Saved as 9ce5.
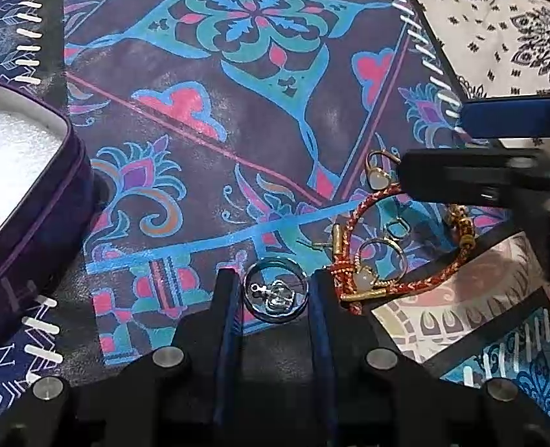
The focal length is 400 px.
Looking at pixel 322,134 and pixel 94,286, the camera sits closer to pixel 94,286.
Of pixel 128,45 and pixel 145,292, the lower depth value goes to pixel 145,292.
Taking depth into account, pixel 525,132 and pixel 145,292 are 0.152 m apart.
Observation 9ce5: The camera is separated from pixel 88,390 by 0.071 m.
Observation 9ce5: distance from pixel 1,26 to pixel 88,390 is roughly 0.176 m
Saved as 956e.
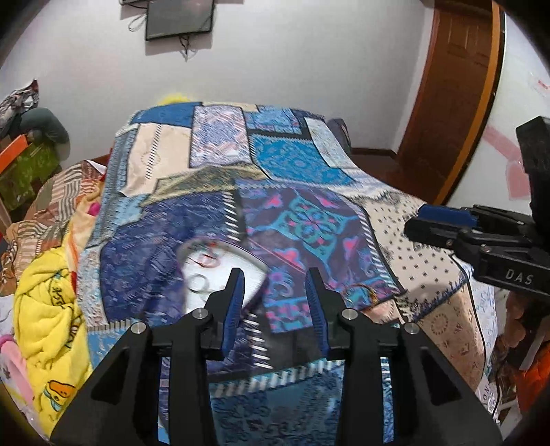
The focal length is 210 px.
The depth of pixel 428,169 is 1.512 m.
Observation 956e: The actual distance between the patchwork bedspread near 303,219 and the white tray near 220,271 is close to 0.135 m.
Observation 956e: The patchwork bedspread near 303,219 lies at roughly 0.290 m from the camera.
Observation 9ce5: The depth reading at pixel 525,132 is 0.135 m.
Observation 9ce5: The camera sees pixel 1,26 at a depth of 0.143 m.
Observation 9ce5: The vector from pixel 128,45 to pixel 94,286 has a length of 0.103 m.
